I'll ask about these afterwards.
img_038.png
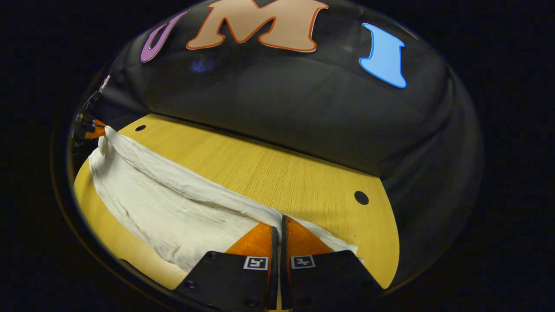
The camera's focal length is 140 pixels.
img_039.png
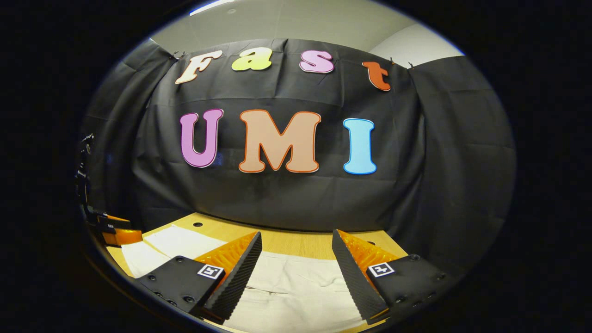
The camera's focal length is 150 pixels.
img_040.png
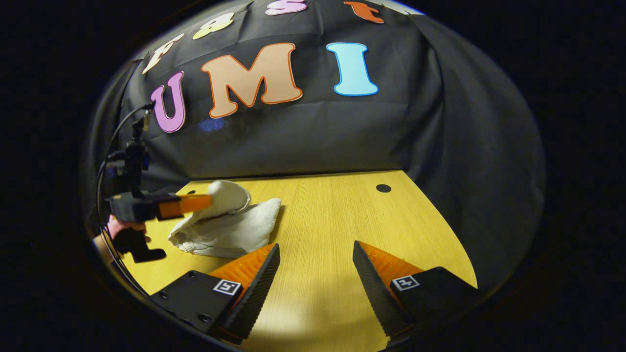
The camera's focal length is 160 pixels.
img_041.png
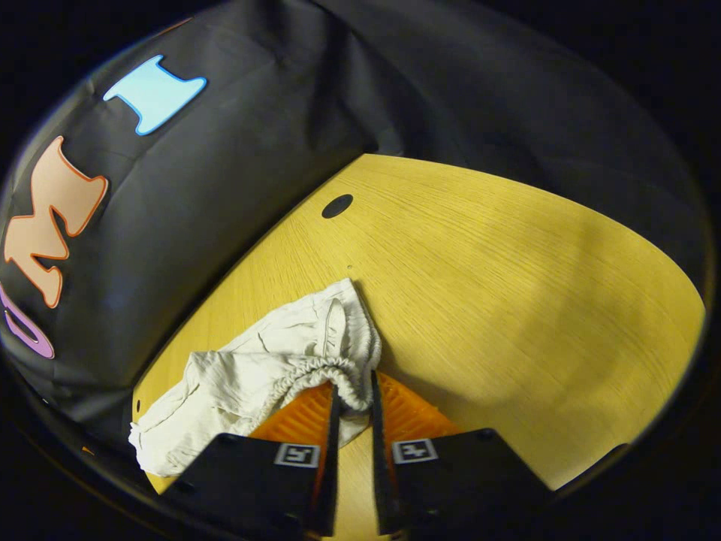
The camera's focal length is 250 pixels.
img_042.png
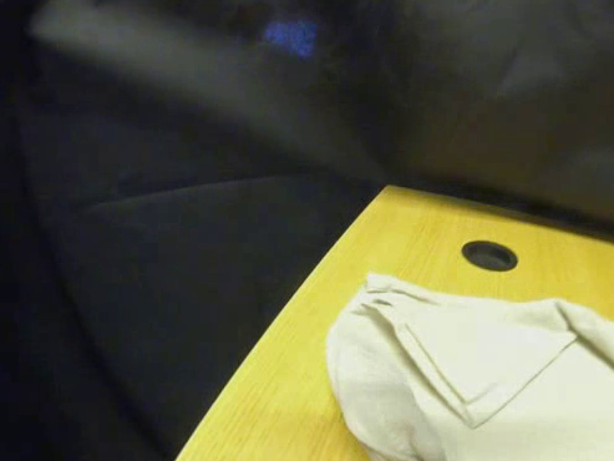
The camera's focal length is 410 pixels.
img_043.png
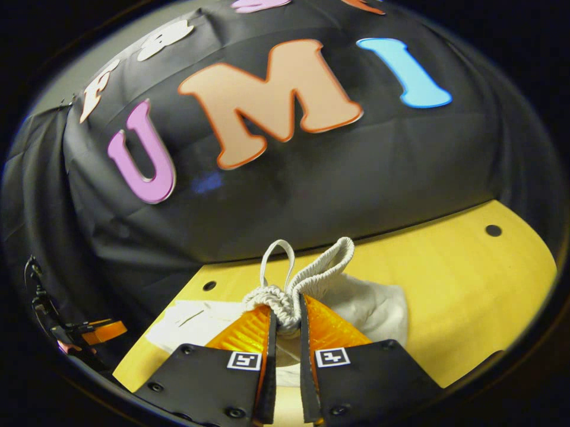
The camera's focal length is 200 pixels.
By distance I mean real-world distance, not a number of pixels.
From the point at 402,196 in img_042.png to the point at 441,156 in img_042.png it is 3.4 inches.
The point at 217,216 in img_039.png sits 25.1 inches from the camera.
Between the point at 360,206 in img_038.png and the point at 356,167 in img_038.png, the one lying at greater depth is the point at 356,167 in img_038.png.
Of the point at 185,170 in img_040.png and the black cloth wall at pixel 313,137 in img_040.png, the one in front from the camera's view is the black cloth wall at pixel 313,137 in img_040.png.
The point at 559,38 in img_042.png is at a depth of 11.2 inches.
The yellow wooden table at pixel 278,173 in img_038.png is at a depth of 12.6 inches.
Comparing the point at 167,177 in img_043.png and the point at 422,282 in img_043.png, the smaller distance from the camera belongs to the point at 422,282 in img_043.png.
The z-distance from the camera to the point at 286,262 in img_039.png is 15.7 inches.
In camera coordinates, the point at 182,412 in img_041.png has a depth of 7.5 inches.
